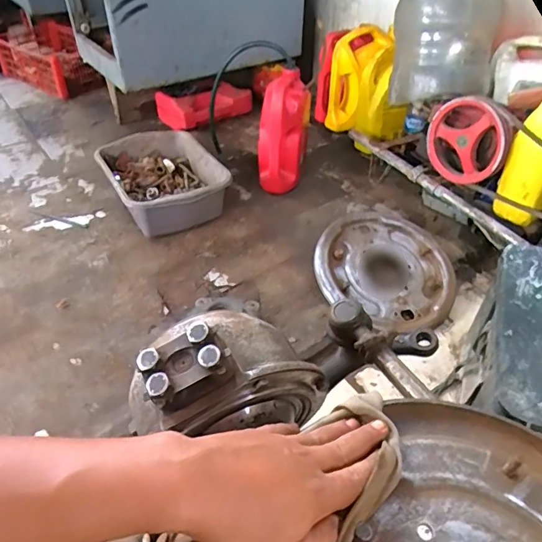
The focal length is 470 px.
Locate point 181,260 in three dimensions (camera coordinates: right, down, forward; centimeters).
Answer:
(-20.0, -2.4, 105.4)

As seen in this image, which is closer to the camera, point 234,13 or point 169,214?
point 169,214

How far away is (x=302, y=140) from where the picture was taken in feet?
3.84

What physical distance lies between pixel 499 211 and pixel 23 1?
153.5 centimetres

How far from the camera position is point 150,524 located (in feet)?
0.82

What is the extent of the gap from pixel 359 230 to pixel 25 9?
4.439ft

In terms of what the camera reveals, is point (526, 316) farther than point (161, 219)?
No

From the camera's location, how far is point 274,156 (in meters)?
1.16

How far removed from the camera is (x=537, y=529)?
1.064 ft

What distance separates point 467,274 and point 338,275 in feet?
1.00

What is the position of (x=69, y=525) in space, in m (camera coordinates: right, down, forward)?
(-0.104, 0.131, 0.244)

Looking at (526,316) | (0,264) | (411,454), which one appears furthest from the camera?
(0,264)

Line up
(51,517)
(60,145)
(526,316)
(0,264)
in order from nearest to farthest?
(51,517)
(526,316)
(0,264)
(60,145)

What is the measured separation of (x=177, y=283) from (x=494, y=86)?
33.47 inches

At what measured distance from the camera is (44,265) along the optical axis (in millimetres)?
1035

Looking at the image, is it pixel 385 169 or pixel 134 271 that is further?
pixel 385 169

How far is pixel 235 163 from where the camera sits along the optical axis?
135.6 centimetres

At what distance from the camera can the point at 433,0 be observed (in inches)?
38.20

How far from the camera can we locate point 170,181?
1.13 meters

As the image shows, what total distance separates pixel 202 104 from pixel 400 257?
0.80 m

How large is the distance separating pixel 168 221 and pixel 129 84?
0.44m

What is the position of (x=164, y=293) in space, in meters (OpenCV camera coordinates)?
(-0.221, 0.046, 0.980)

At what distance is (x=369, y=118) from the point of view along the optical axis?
1.27 metres
